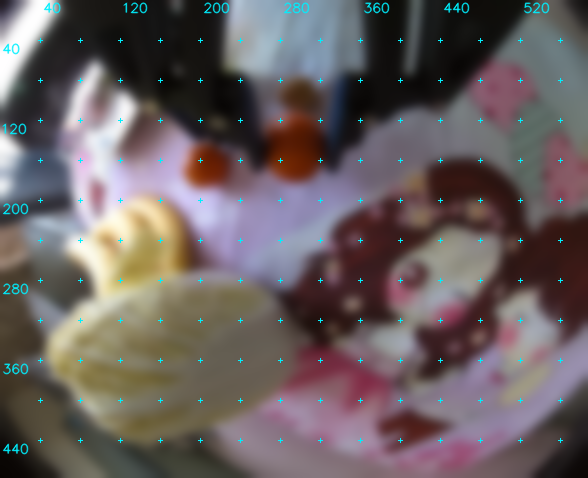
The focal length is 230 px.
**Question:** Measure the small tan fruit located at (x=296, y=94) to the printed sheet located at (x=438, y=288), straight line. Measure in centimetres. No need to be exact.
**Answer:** I get 16cm.

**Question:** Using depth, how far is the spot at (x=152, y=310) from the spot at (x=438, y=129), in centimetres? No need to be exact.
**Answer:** About 20cm, straight-line.

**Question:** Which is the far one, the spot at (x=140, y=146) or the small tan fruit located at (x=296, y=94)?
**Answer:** My answer is the spot at (x=140, y=146).

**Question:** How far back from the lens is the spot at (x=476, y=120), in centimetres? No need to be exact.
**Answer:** Around 10cm.

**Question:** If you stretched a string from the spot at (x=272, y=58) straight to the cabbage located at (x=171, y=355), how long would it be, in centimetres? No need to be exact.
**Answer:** It's about 21cm.

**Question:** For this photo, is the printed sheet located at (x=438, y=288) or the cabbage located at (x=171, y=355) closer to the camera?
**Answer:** The cabbage, by the look of it.

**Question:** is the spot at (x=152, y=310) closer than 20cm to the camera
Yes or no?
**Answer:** yes

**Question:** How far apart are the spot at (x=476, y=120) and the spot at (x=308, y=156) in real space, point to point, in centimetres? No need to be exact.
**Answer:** Just about 12cm.

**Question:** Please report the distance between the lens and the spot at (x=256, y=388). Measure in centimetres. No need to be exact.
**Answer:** It's 12cm away.

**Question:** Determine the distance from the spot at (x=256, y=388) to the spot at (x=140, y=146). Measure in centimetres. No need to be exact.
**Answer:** My estimate is 28cm.

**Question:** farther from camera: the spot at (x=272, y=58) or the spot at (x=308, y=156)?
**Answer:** The spot at (x=272, y=58) is farther.

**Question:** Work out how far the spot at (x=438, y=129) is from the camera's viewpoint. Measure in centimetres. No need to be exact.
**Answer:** Approximately 11cm.

